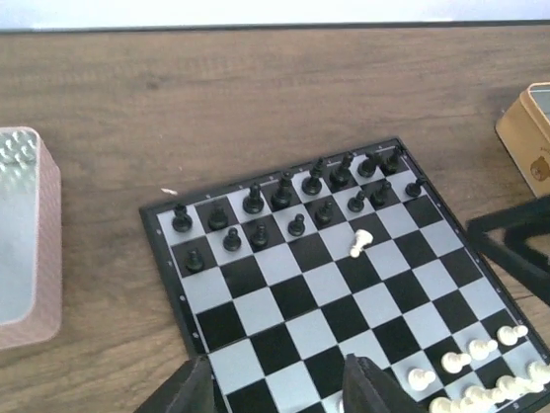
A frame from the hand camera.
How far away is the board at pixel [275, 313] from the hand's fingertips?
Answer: about 21.7 centimetres
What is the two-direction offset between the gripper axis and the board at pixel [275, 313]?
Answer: 0.1 centimetres left and 11.2 centimetres down
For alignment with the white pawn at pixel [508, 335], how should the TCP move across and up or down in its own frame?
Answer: 19.4 centimetres right and 13.6 centimetres down
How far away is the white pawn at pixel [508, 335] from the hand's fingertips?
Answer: about 30.2 centimetres
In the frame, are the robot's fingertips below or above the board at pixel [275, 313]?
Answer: below
